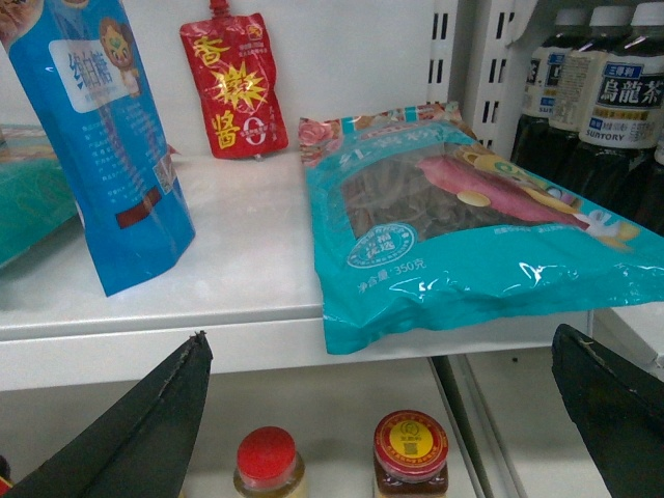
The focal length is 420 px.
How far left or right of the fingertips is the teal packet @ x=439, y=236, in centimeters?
4.8 centimeters right.

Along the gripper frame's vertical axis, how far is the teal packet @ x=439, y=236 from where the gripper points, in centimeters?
4.1 centimeters down.

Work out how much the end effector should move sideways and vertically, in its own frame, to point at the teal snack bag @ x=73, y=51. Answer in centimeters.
14.3 centimeters left, then 5.5 centimeters up.

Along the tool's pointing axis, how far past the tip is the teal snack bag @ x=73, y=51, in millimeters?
159 millimeters.

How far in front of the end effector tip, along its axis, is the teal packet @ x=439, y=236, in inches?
5.5 inches.

